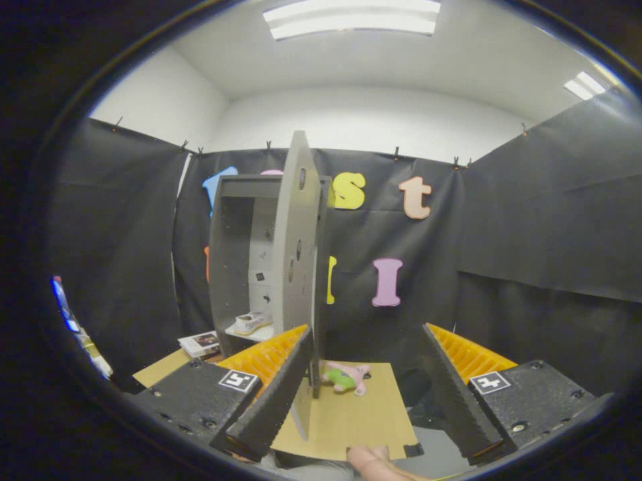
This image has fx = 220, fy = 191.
lens-to-shoe at x=252, y=323 distance (cm): 75
nearer to lens (the toy at x=346, y=377 / pixel x=380, y=121): toy at x=346, y=377
farther item, pixel x=249, y=143 vs pixel x=532, y=220: pixel x=249, y=143
the toy at x=346, y=377 → the cabinet at x=245, y=260 length (cm): 74
